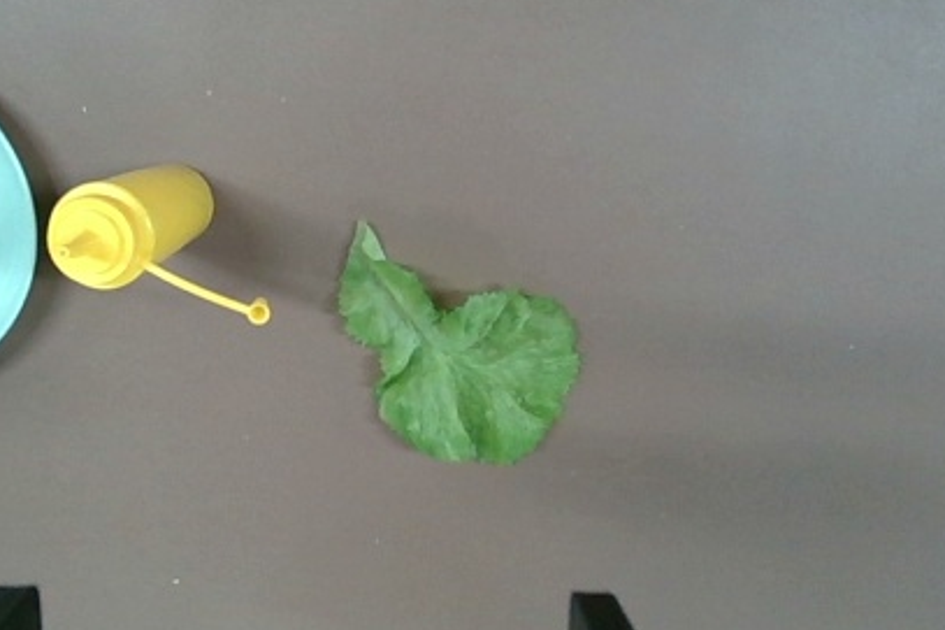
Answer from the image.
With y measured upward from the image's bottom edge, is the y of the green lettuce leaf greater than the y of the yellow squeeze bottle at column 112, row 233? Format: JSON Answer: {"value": "no"}
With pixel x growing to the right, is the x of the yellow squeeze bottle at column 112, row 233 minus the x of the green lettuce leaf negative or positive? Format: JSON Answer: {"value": "negative"}
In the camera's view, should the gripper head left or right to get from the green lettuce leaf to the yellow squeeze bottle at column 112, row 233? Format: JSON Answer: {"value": "left"}
